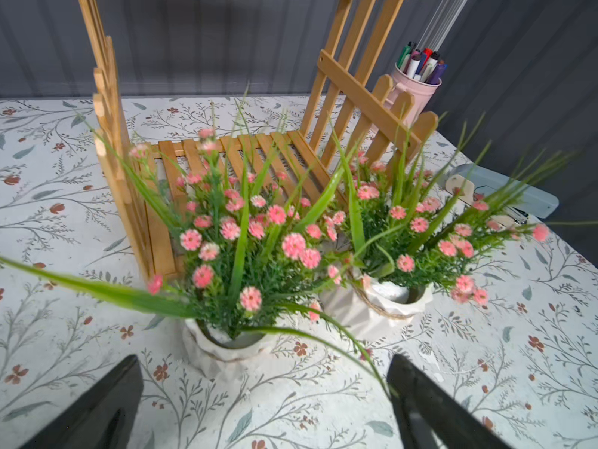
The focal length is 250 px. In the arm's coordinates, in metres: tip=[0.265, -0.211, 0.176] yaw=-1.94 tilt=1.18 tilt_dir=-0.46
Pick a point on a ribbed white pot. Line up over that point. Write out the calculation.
Ribbed white pot: at (222, 362)
Going straight down, the gripper lands at: (225, 415)
Gap right in the picture ≈ -0.009 m
Gap up in the picture ≈ 0.024 m
Picture right, in the arm's axes = (cos(yaw), sin(yaw)) = (cos(-1.94), sin(-1.94)) = (-0.361, -0.933)
Picture up, in the arm's axes = (-sin(yaw), cos(yaw)) = (0.933, -0.361)
Move = gap right · picture right + gap up · picture up = -0.009 · (-0.361, -0.933) + 0.024 · (0.933, -0.361) = (0.026, 0.000) m
New position = tip + move = (0.265, -0.211) + (0.026, 0.000) = (0.291, -0.211) m
Length of the move = √(0.026² + 0.000²) = 0.026 m
Lined up to begin with (within 0.02 m)? 0.026 ≥ 0.02, so no
